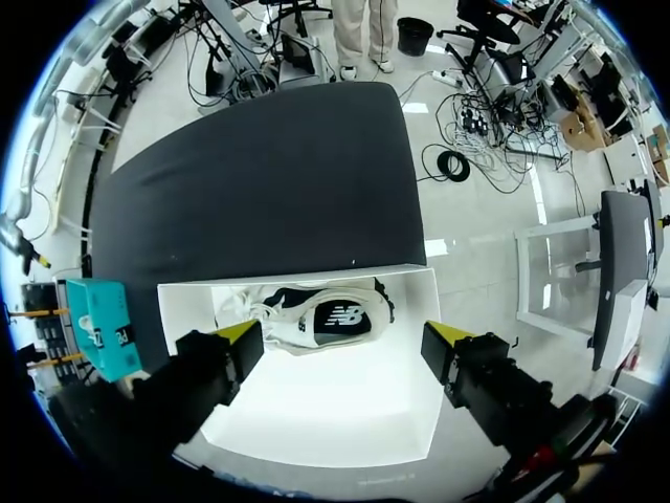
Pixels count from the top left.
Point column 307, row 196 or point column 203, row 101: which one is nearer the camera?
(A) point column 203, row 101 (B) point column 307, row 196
(B)
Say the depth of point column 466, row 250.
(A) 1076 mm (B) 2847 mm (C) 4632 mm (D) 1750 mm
(A)
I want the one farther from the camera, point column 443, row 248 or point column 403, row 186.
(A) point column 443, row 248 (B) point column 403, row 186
(A)
